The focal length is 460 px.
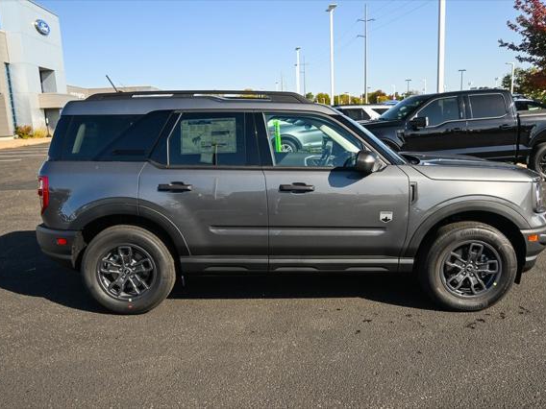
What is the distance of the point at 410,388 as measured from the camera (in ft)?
9.57

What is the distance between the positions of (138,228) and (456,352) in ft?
8.89

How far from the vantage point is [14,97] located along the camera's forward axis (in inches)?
1540

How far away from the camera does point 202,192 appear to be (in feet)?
12.6

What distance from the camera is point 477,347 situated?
11.2ft

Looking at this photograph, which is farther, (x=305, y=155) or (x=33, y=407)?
(x=305, y=155)

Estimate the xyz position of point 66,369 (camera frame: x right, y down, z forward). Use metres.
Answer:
(-1.44, 1.15, 3.18)

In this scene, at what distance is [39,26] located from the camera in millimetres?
42372

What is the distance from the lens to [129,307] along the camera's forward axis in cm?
400

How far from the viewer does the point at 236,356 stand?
333 centimetres

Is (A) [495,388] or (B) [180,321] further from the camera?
(B) [180,321]

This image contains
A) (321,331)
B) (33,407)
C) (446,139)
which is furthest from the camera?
(446,139)

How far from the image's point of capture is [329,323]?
12.6ft

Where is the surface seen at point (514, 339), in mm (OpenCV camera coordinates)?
(1833, 1024, 3508)

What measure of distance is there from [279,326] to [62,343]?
1.70m

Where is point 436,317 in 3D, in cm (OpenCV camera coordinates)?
(139, 96, 392)

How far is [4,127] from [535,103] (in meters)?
39.5

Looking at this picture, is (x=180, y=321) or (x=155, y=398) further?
(x=180, y=321)

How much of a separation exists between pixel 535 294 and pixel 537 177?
3.68 feet

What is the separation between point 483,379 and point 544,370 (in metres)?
0.45

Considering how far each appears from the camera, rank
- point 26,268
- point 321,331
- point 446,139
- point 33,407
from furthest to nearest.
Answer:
point 446,139, point 26,268, point 321,331, point 33,407

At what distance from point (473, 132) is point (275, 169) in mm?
6498

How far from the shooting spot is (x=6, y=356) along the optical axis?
336 centimetres
